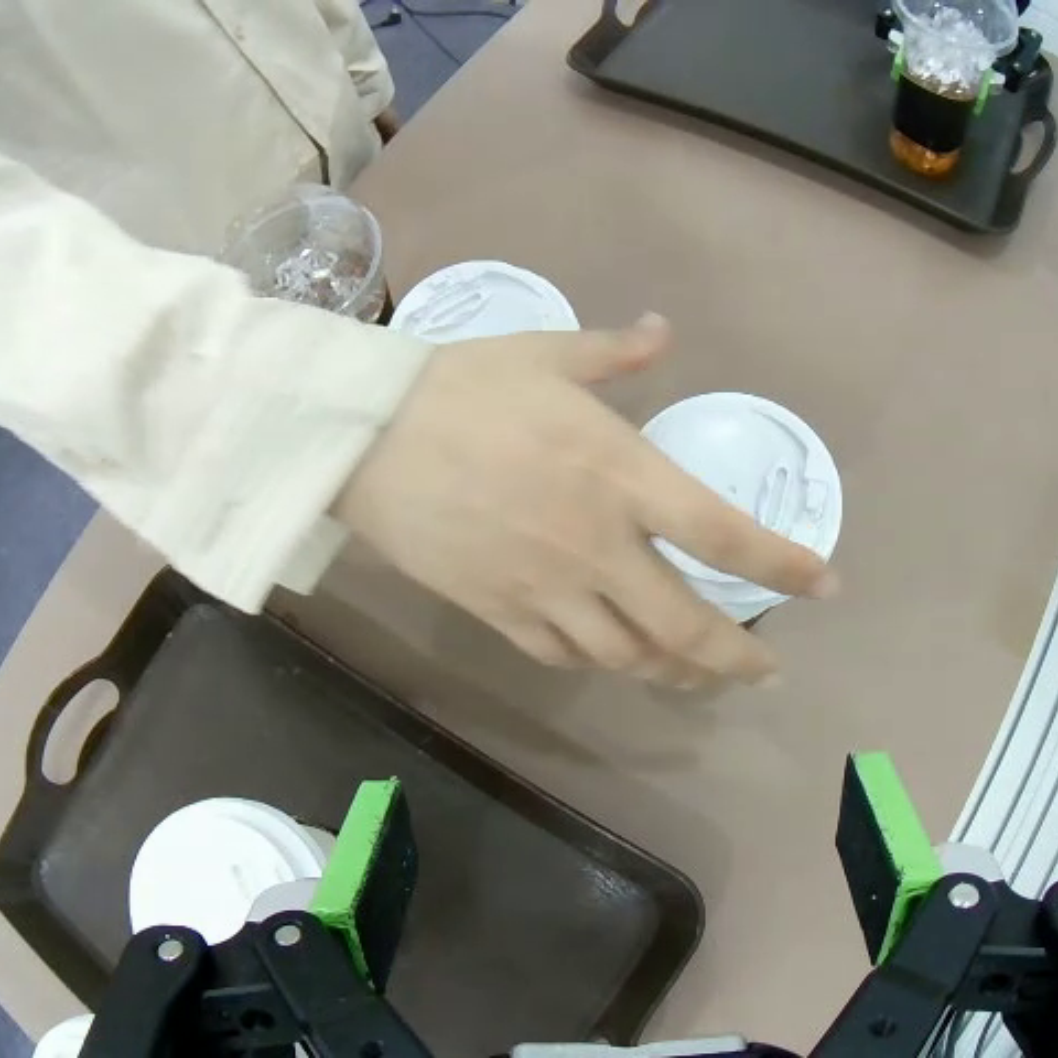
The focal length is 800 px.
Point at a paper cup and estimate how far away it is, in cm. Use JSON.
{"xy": [474, 298], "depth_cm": 34.0}
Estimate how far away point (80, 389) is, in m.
0.24
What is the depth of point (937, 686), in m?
0.41
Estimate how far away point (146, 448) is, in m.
0.26
